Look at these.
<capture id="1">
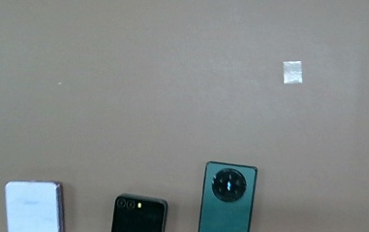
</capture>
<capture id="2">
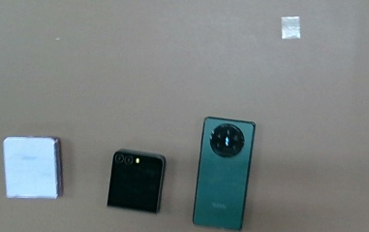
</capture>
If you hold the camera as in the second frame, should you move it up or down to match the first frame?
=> up
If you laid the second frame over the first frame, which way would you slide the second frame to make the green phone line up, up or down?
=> down
